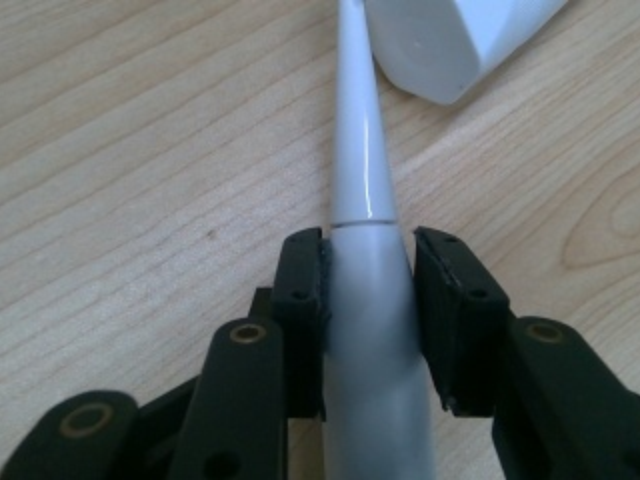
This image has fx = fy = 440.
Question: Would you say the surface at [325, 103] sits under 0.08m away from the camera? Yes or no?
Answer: no

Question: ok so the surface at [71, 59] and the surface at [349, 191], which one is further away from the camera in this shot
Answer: surface at [71, 59]

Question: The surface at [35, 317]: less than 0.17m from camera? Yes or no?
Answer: yes

